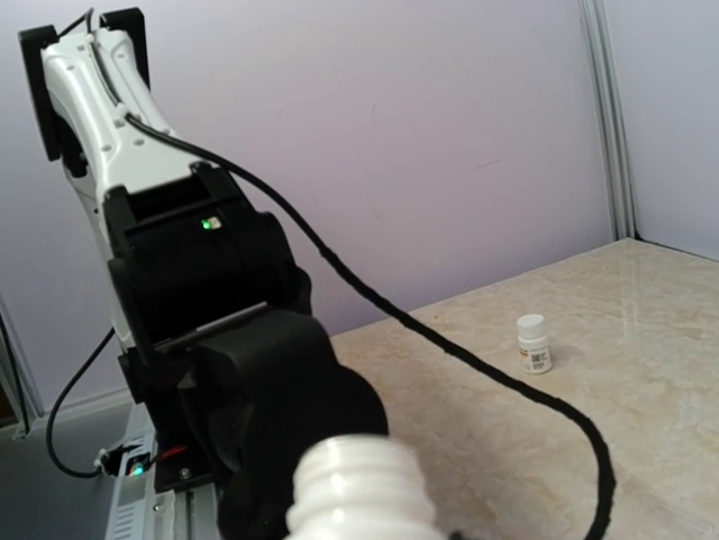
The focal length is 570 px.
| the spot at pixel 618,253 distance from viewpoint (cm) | 87.9 |
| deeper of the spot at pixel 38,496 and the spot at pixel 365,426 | spot at pixel 38,496 |
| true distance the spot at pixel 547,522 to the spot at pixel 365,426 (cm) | 26.3 |
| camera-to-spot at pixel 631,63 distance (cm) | 84.6 |
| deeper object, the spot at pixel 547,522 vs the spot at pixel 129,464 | spot at pixel 129,464 |
